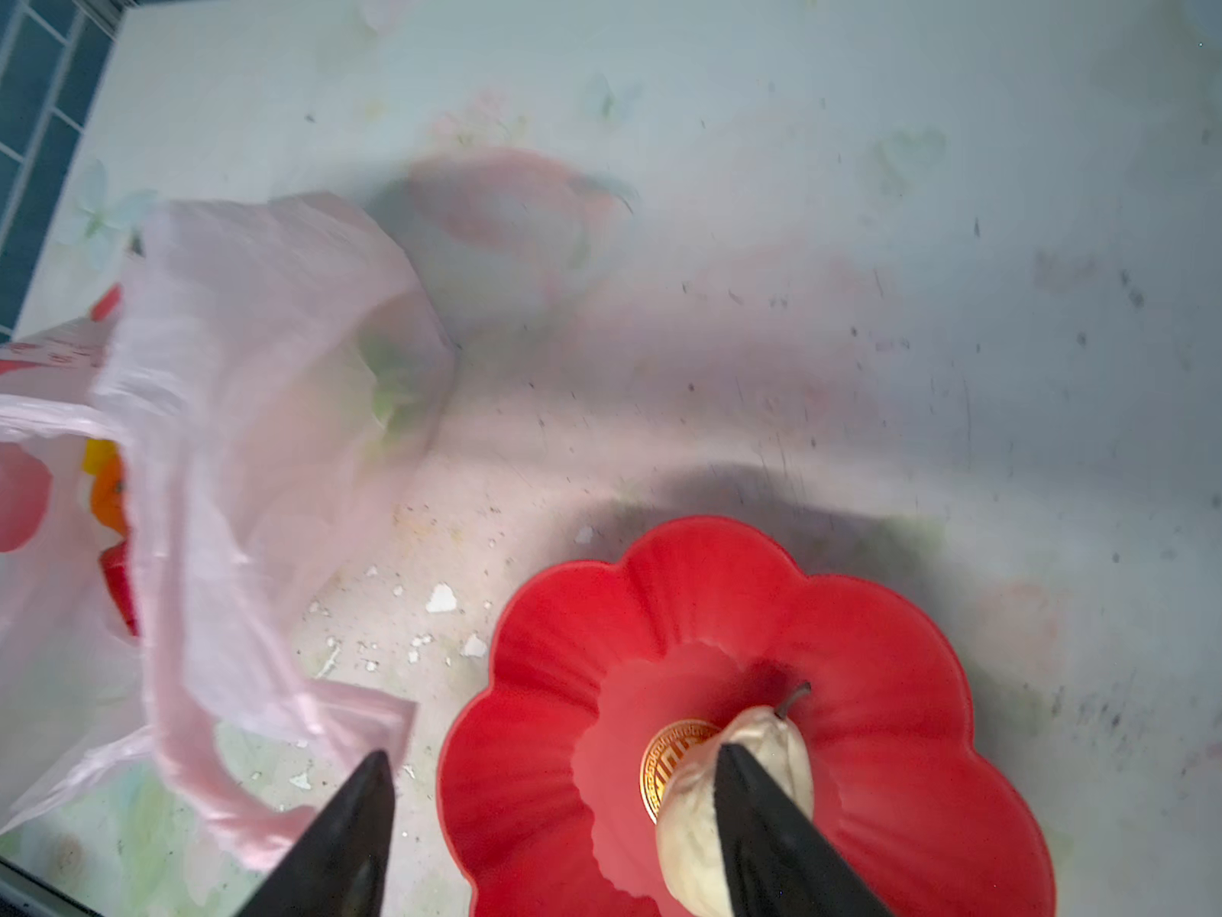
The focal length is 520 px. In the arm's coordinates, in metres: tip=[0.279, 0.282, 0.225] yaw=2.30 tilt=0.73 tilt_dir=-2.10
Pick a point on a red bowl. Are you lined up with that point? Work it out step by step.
Red bowl: at (686, 632)
Going straight down, the gripper lands at: (644, 658)
Offset right in the picture ~ 0.024 m
Offset up in the picture ~ 0.013 m
Picture right, in the arm's axes = (cos(yaw), sin(yaw)) = (cos(2.30), sin(2.30)) = (-0.666, 0.746)
Picture up, in the arm's axes = (-sin(yaw), cos(yaw)) = (-0.746, -0.666)
Move = offset right * picture right + offset up * picture up = 0.024 * (-0.666, 0.746) + 0.013 * (-0.746, -0.666) = (-0.026, 0.009) m
Goal = tip + move = (0.279, 0.282) + (-0.026, 0.009) = (0.253, 0.291) m
Distance to move = sqrt((-0.026)**2 + 0.009**2) = 0.028 m
Lined up (within 0.02 m)? 0.028 >= 0.02, so no
